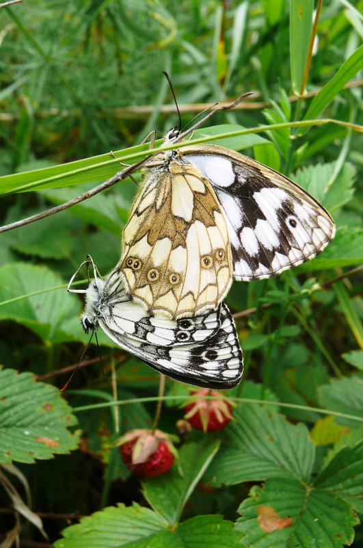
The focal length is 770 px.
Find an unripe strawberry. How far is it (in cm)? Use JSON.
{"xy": [147, 452], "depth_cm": 12.1}
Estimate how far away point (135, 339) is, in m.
0.114
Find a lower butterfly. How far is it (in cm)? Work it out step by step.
Position in the image: (165, 336)
Endpoints: (68, 287), (241, 371)
Size in the image = √((241 - 68)² + (371 - 287)²) = 192 px
Real size ≈ 2.9 cm
Depth = focal length × real size / size in the image = 770 × 2.9 / 192 = 11.6 cm
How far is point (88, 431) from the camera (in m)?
0.144
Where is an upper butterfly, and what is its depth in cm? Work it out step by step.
Position in the image: (213, 228)
Endpoints: (121, 256), (316, 201)
Size in the image = √((316 - 121)² + (256 - 201)²) = 203 px
Real size ≈ 3.1 cm
Depth = focal length × real size / size in the image = 770 × 3.1 / 203 = 11.8 cm
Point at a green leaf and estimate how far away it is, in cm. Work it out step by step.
Position in the image: (262, 449)
Endpoints: (214, 458), (311, 442)
Size in the image = √((311 - 214)² + (458 - 442)²) = 98 px
Real size ≈ 1.6 cm
Depth = focal length × real size / size in the image = 770 × 1.6 / 98 = 12.6 cm
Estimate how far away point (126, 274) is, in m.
0.114
